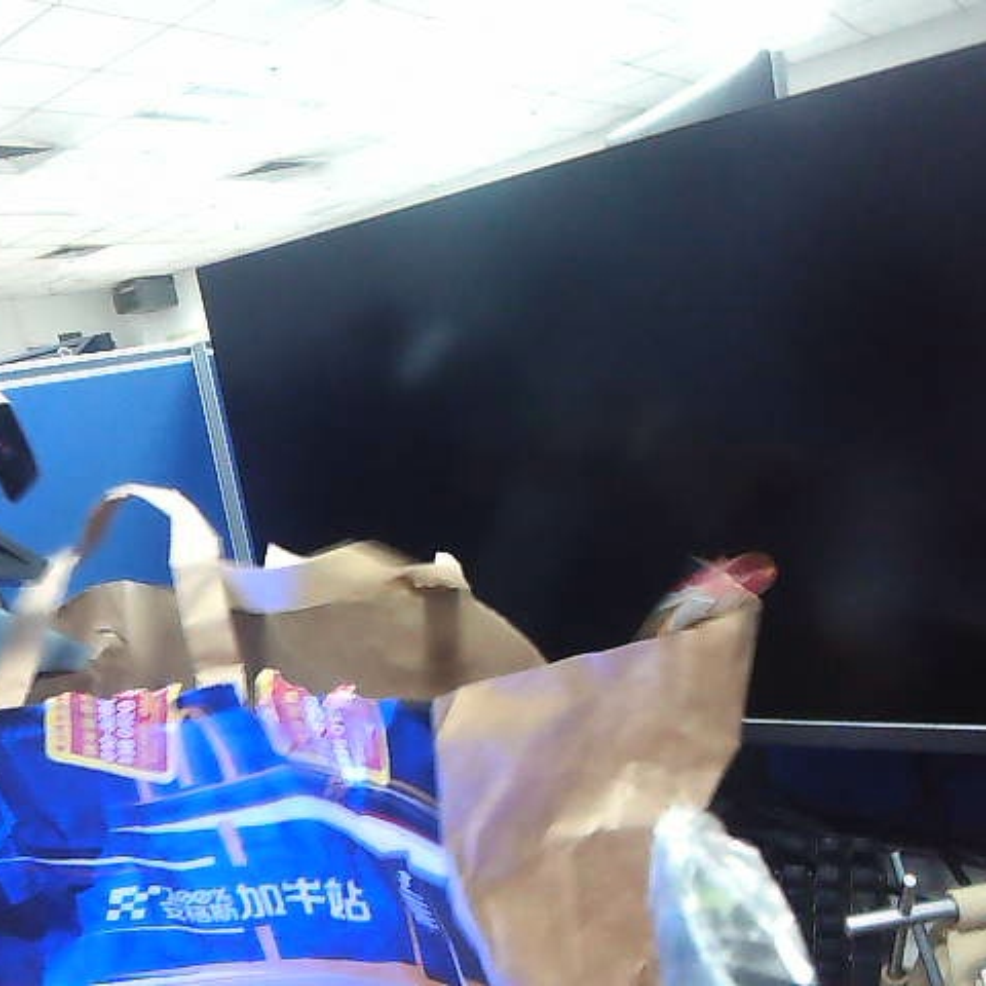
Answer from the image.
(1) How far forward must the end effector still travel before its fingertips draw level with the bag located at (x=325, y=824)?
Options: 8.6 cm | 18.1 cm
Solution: 18.1 cm
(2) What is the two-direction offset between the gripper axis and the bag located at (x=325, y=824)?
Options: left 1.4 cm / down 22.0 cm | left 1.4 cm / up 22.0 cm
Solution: left 1.4 cm / down 22.0 cm
